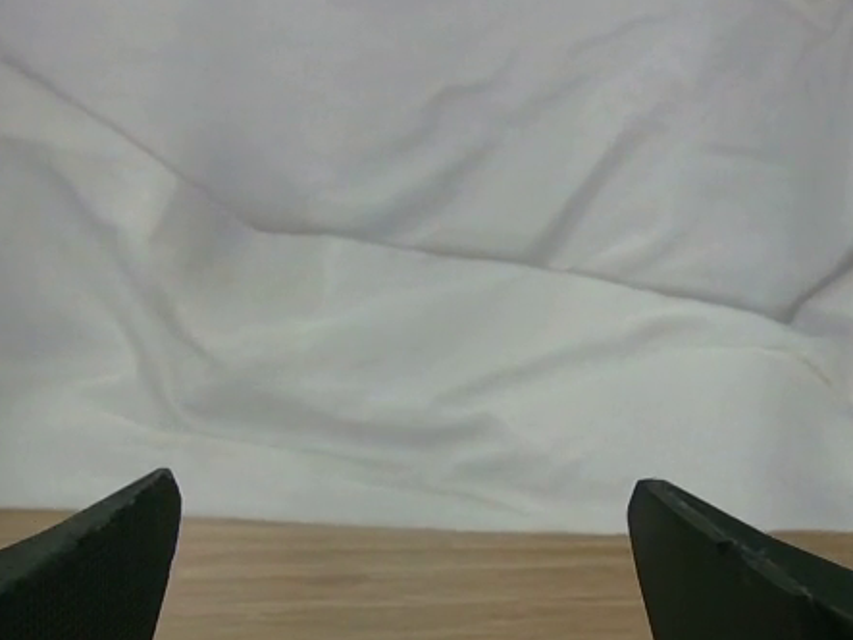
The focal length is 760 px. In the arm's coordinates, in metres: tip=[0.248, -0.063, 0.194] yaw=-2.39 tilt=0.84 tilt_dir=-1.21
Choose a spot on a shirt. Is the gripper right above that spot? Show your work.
Shirt: at (426, 253)
Where the gripper would land: (237, 385)
Error right in the image ≈ 0.085 m
Error up in the image ≈ 0.057 m
Image right, in the arm's axes = (cos(yaw), sin(yaw)) = (cos(-2.39), sin(-2.39)) = (-0.731, -0.683)
Image up, in the arm's axes = (-sin(yaw), cos(yaw)) = (0.683, -0.731)
Move = error right × image right + error up × image up = 0.085 × (-0.731, -0.683) + 0.057 × (0.683, -0.731) = (-0.023, -0.100) m
New position = tip + move = (0.248, -0.063) + (-0.023, -0.100) = (0.225, -0.163) m
Distance to move = √((-0.023)² + (-0.100)²) = 0.103 m
Lined up (within 0.02 m)? 0.103 ≥ 0.02, so no
